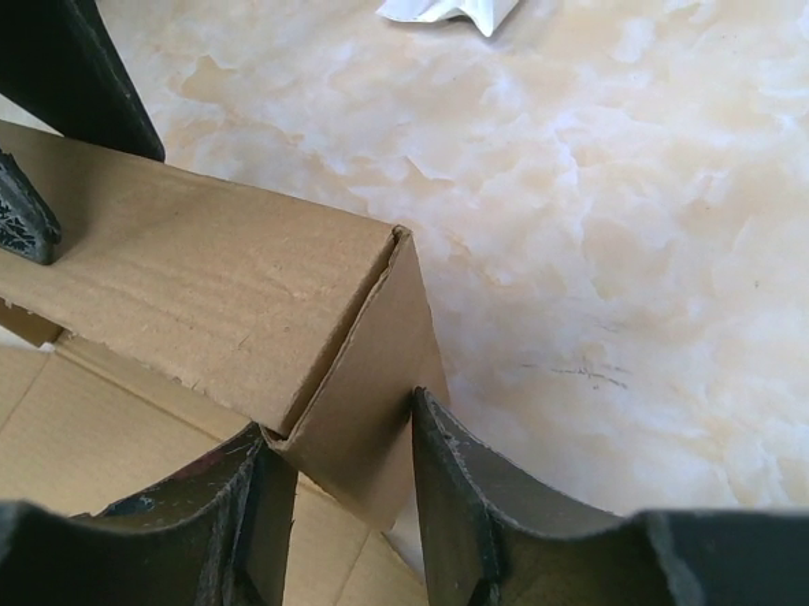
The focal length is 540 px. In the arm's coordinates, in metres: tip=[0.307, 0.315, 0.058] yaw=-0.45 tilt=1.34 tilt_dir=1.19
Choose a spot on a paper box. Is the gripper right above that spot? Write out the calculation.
Paper box: at (193, 274)
Spot straight below the gripper: (357, 405)
Offset right in the image ≈ -0.025 m
Offset up in the image ≈ 0.017 m
Image right, in the arm's axes = (cos(yaw), sin(yaw)) = (cos(-0.45), sin(-0.45)) = (0.900, -0.435)
Image up, in the arm's axes = (-sin(yaw), cos(yaw)) = (0.435, 0.900)
Move = offset right × image right + offset up × image up = -0.025 × (0.900, -0.435) + 0.017 × (0.435, 0.900) = (-0.015, 0.026) m
Goal = tip + move = (0.307, 0.315) + (-0.015, 0.026) = (0.292, 0.341) m
Length of the move = √((-0.015)² + 0.026²) = 0.030 m
Lined up (within 0.02 m)? 0.030 ≥ 0.02, so no
